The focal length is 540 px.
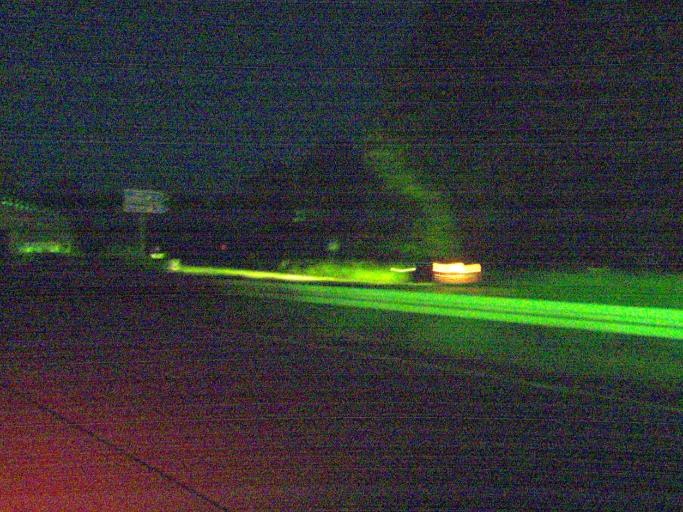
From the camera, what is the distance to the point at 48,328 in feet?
33.4

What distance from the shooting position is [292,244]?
62.0 meters

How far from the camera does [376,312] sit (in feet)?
29.7

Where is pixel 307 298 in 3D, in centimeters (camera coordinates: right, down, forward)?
(-58, 73, 983)

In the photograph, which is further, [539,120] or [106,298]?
[539,120]

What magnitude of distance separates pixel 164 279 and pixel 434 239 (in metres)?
25.2

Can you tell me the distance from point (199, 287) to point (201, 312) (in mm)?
885

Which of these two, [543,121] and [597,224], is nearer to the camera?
[543,121]

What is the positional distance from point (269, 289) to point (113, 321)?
3189 millimetres

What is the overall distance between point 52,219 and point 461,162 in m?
65.5

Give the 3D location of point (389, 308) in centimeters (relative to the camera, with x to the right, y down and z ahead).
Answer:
(80, 83, 888)

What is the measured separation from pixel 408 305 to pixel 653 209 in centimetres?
2235

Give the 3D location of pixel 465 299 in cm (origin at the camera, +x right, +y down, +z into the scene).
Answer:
(172, 58, 742)

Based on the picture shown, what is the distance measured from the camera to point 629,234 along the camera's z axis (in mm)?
25964

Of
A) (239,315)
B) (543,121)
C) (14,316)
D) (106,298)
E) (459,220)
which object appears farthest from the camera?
(459,220)

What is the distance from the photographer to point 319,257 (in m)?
51.3

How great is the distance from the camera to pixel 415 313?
28.3 feet

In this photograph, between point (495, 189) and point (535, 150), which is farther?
point (495, 189)

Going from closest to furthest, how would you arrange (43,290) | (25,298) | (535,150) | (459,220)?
(25,298), (43,290), (535,150), (459,220)

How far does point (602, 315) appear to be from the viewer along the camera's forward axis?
608 centimetres

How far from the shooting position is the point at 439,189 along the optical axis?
3380 cm

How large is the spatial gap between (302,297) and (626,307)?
5.60 meters

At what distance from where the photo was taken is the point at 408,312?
8.44 meters
